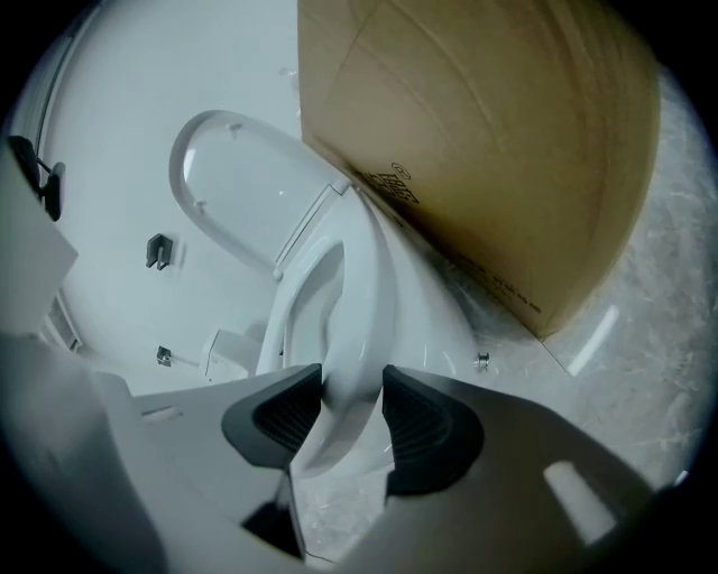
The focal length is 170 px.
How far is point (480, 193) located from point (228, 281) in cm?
106.9

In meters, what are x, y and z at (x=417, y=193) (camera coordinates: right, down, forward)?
(0.099, -0.150, 0.250)

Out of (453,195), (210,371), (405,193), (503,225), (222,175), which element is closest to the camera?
(503,225)

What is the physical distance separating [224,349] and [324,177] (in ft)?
3.11

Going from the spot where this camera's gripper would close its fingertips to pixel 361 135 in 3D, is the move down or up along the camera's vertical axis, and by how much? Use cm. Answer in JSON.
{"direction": "up", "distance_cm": 26.4}

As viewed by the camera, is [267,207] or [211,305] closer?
[267,207]

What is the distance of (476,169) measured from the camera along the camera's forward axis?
11.3cm

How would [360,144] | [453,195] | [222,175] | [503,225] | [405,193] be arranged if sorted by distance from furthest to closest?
[222,175], [405,193], [360,144], [453,195], [503,225]

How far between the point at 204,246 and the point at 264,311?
505 mm

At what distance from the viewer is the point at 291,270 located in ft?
1.55

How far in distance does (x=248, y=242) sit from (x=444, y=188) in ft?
1.80

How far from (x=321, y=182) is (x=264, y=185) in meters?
0.16

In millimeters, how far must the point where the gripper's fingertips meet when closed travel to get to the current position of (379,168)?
307

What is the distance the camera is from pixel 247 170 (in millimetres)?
367

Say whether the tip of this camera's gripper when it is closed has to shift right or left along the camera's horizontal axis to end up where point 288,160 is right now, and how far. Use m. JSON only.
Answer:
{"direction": "left", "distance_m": 0.173}

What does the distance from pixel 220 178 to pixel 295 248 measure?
31.5 centimetres

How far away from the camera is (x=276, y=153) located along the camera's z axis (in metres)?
0.35

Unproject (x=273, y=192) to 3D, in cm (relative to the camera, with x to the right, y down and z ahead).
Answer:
(-23.7, -26.0, 41.4)

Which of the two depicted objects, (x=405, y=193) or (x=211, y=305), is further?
(x=211, y=305)

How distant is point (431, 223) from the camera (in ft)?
1.08

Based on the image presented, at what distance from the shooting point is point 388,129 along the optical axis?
145 millimetres

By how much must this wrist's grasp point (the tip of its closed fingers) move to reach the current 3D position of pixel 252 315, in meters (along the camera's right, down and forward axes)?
(-0.657, 0.144, 0.863)

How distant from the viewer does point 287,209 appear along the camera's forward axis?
446 mm

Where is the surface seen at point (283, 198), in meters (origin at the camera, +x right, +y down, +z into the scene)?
(-0.210, -0.243, 0.428)

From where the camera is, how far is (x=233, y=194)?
39.6 centimetres

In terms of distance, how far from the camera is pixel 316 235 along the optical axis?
42.4cm

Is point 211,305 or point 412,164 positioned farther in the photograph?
point 211,305
